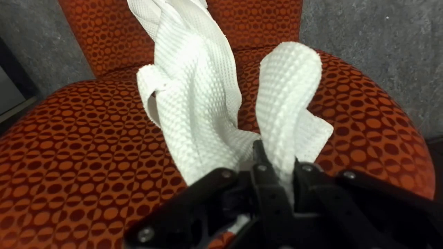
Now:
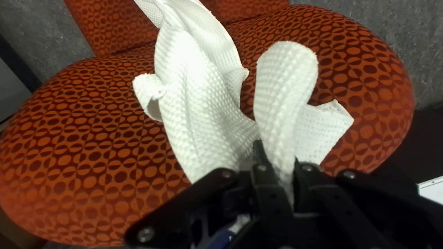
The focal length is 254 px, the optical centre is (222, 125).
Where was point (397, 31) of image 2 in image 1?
[399, 65]
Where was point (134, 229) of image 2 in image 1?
on the gripper
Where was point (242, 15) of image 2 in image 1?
[249, 44]
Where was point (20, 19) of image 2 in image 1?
[17, 16]
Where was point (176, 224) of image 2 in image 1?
on the gripper
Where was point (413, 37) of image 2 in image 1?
[414, 72]
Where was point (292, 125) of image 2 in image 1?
moved
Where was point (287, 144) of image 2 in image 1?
moved
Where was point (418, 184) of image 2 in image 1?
hidden
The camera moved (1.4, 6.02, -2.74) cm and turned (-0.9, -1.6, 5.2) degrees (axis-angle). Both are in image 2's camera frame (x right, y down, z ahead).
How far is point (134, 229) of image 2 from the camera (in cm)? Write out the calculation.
Match in image 1: it moves with the camera, so can't triangulate
Depth ≈ 8.7 cm
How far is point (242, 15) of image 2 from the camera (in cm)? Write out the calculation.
Match in image 1: (249, 44)
Lens distortion: small
Without the rotation = (249, 44) rotated by (0.9, 1.6, -5.2) degrees = (249, 37)
Disparity in y = 37 − 15 = 22 px
Pixels from centre = 37 − 125 = -88 px
Depth = (focal length × move down − pixels from centre × move ahead) ÷ disparity = (254 × 6.02 − (-88) × (-2.74)) ÷ 22 = (1529.08 − 241.12) ÷ 22 = 1287.96 ÷ 22 = 58.5 cm
